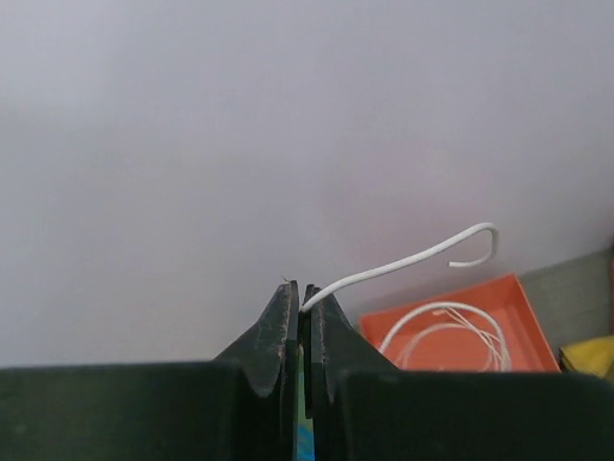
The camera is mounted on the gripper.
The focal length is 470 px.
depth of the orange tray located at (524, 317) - 0.518 meters.
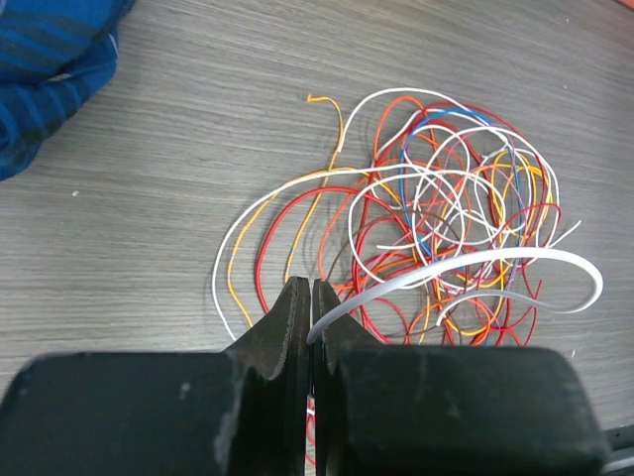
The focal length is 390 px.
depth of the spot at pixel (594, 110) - 0.404 meters.
